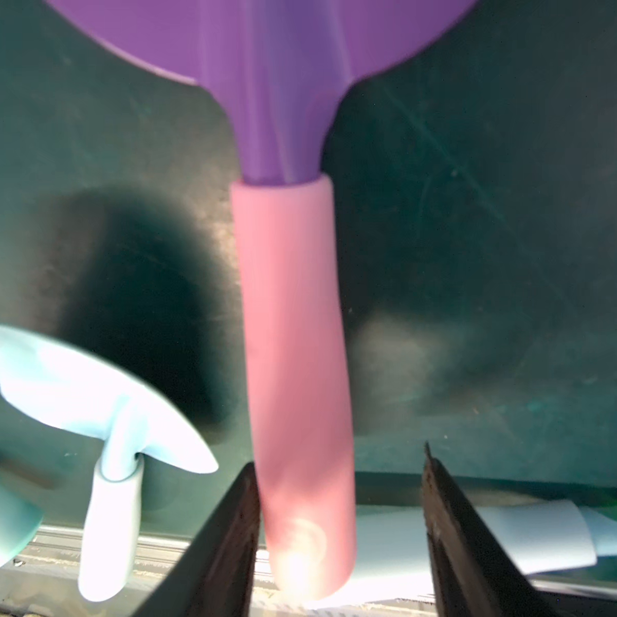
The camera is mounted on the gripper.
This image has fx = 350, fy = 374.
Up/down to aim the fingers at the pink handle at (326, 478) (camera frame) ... Up.
